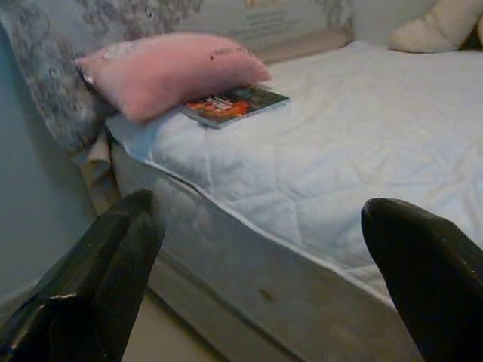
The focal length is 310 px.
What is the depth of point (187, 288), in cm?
72.5
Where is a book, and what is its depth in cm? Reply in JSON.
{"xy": [216, 111], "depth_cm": 61.1}
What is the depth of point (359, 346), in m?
0.379
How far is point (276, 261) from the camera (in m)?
0.433
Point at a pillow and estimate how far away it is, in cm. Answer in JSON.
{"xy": [148, 75], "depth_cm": 59.9}
